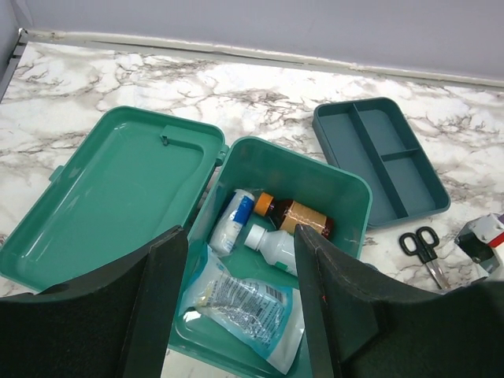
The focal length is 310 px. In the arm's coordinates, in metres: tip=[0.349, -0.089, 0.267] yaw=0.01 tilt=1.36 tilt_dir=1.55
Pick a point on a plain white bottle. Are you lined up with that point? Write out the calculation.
Plain white bottle: pixel (272, 246)
Where the gripper would land if lowered straight down: (219, 300)
Offset right in the image ≈ 0.059 m
Offset up in the image ≈ 0.060 m
Image right, in the arm's axes = (cos(yaw), sin(yaw)) = (cos(0.01), sin(0.01)) = (1.000, 0.010)
Image up, in the arm's axes = (-sin(yaw), cos(yaw)) = (-0.010, 1.000)
Move = offset right × image right + offset up × image up = 0.059 × (1.000, 0.010) + 0.060 × (-0.010, 1.000) = (0.058, 0.061) m
New position = tip + move = (0.349, -0.089) + (0.058, 0.061) = (0.407, -0.028) m
Length of the move = √(0.058² + 0.061²) = 0.084 m
Lined up (within 0.02 m)? 0.084 ≥ 0.02, so no
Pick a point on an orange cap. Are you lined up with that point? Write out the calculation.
Orange cap: pixel (264, 205)
Where the gripper would land if lowered straight down: (219, 300)
Offset right in the image ≈ 0.050 m
Offset up in the image ≈ 0.117 m
Image right, in the arm's axes = (cos(yaw), sin(yaw)) = (cos(0.01), sin(0.01)) = (1.000, 0.010)
Image up, in the arm's axes = (-sin(yaw), cos(yaw)) = (-0.010, 1.000)
Move = offset right × image right + offset up × image up = 0.050 × (1.000, 0.010) + 0.117 × (-0.010, 1.000) = (0.049, 0.118) m
New position = tip + move = (0.349, -0.089) + (0.049, 0.118) = (0.398, 0.029) m
Length of the move = √(0.049² + 0.118²) = 0.128 m
Lined up (within 0.02 m)? 0.128 ≥ 0.02, so no
